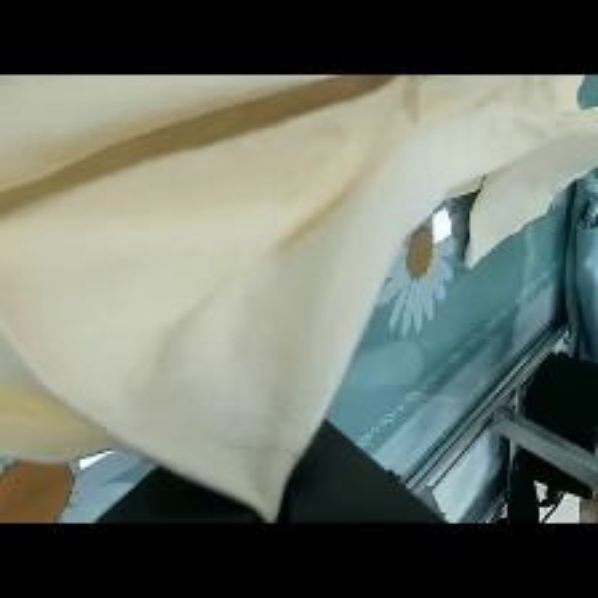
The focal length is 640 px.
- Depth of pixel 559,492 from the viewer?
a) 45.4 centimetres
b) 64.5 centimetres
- b) 64.5 centimetres
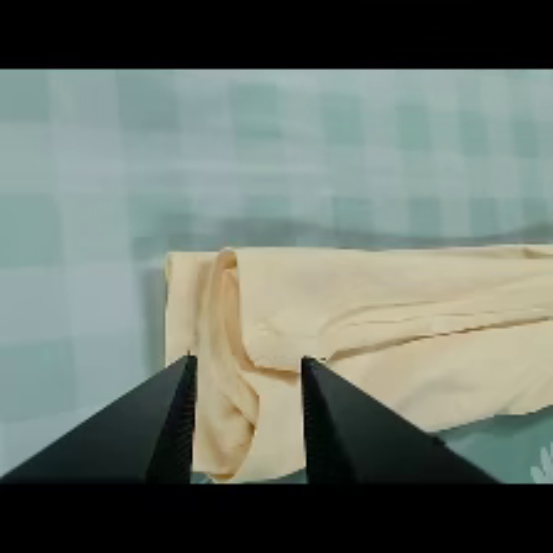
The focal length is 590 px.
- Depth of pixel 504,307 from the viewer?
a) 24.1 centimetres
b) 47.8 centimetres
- b) 47.8 centimetres
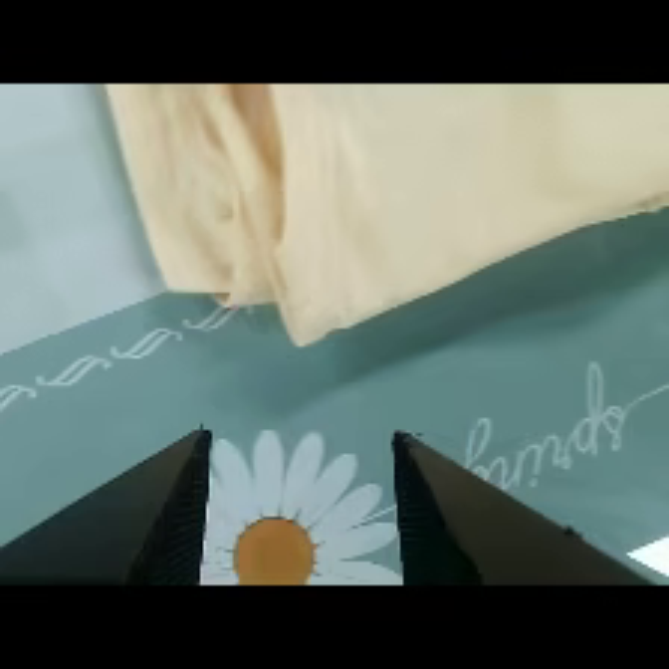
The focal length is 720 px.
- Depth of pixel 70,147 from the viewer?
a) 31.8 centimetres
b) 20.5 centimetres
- a) 31.8 centimetres
